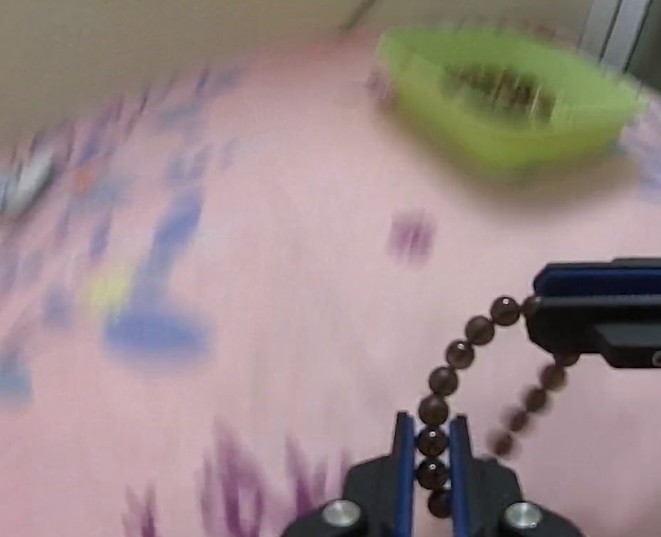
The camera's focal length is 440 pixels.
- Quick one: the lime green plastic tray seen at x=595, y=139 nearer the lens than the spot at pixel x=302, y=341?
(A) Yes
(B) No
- (B) No
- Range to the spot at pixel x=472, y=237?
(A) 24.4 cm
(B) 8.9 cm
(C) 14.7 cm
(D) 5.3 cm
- (A) 24.4 cm
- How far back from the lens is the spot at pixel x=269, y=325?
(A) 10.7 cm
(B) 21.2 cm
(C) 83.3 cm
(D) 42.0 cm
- (B) 21.2 cm
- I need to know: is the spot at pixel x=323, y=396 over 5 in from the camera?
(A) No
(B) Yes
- (B) Yes
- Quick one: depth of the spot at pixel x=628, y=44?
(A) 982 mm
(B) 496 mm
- (B) 496 mm
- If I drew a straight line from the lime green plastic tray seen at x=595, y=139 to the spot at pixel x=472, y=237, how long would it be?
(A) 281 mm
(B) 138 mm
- (B) 138 mm
